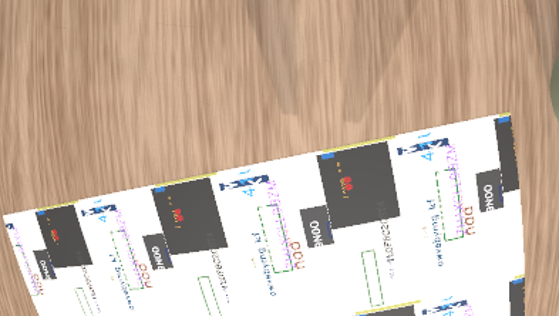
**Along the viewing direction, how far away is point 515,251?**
About 0.181 metres

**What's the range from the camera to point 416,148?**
About 0.180 metres

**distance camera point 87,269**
About 0.218 metres

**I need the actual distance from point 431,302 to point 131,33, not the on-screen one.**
About 0.203 metres

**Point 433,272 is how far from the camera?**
About 0.189 metres

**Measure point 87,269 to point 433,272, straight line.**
About 0.191 metres

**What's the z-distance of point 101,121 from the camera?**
About 0.201 metres

